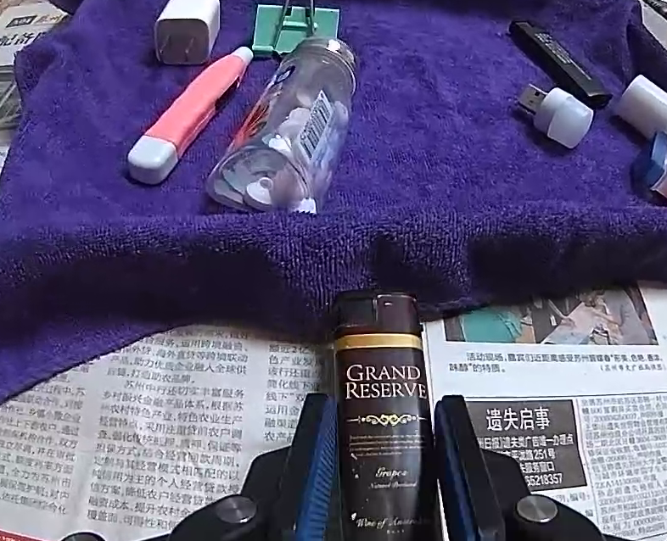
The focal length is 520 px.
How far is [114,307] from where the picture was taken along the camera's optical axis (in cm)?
14.5

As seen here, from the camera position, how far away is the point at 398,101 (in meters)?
0.227

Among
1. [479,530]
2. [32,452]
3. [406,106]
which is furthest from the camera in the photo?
[406,106]

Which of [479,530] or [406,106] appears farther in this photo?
[406,106]

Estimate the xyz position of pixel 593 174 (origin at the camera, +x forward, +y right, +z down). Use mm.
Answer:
(216, 119, -45)

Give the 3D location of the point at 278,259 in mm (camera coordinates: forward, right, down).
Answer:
(138, -14, -3)

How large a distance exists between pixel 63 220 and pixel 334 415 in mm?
91

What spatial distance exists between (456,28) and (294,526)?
0.286 m

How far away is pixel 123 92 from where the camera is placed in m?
0.206

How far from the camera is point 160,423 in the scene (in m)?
0.140

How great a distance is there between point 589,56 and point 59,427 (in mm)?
341

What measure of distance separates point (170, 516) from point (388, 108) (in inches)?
7.17

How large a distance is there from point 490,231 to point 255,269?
0.223 feet

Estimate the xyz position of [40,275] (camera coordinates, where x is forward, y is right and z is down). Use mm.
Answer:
(131, -83, 1)

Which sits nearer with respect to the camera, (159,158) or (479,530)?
(479,530)

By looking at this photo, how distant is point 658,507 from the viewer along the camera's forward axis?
13.3cm

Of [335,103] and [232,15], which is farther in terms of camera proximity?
[232,15]

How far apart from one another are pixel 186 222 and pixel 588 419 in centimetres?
13.7

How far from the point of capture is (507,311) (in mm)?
173

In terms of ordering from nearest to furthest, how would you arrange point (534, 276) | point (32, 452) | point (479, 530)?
1. point (479, 530)
2. point (32, 452)
3. point (534, 276)

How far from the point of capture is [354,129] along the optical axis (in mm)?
212

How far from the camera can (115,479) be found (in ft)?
0.420

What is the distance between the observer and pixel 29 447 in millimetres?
129
